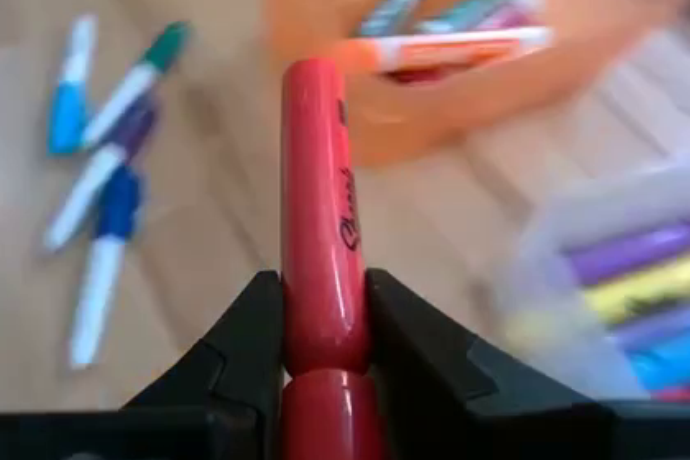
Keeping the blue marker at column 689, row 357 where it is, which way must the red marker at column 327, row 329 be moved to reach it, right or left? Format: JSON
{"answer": "right"}

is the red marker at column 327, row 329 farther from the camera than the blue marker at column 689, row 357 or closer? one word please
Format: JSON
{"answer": "closer"}

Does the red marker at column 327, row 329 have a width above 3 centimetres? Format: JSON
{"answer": false}

